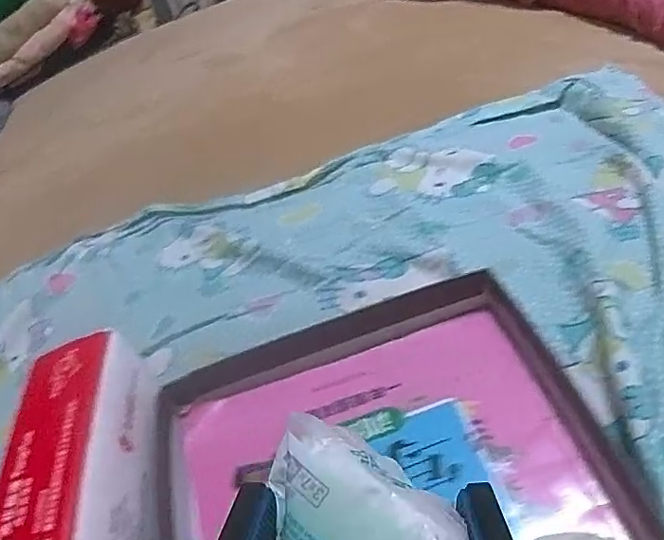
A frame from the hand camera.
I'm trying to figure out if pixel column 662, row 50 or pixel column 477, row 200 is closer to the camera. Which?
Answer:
It's pixel column 477, row 200.
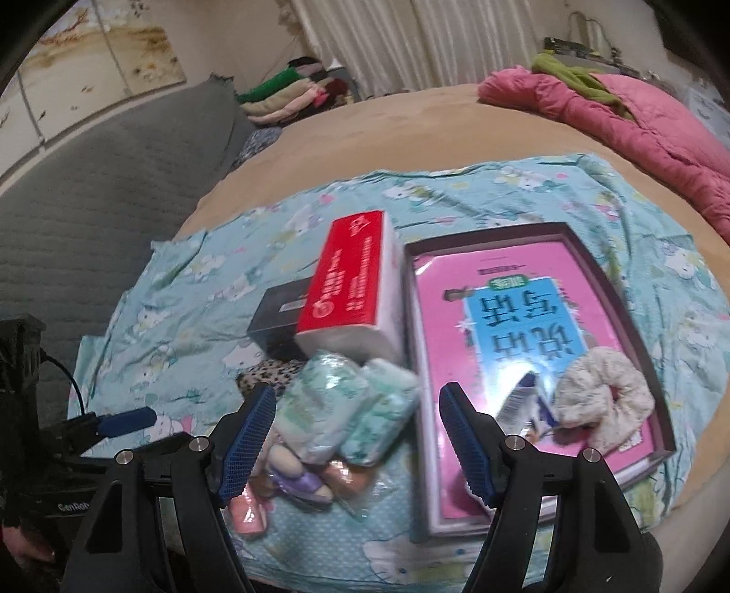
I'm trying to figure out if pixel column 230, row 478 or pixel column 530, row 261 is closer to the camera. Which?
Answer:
It's pixel column 230, row 478.
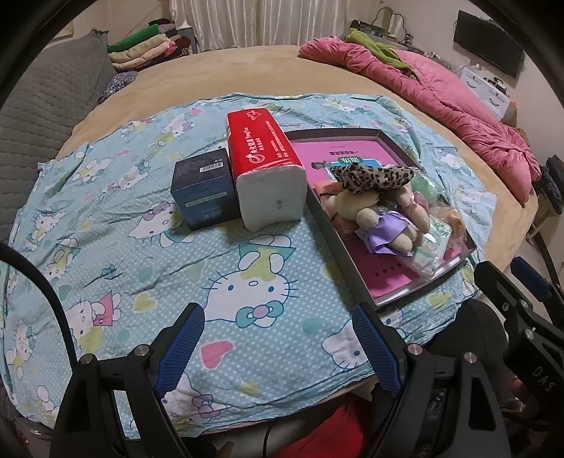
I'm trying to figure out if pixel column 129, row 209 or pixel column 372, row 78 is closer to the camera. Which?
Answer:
It's pixel column 129, row 209.
